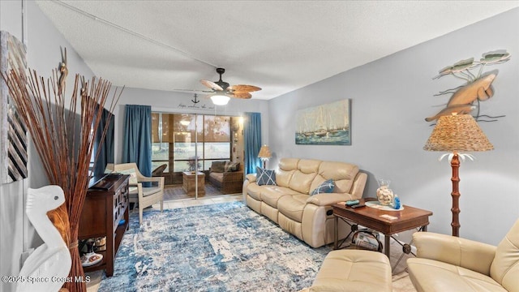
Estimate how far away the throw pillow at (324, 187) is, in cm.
320.1
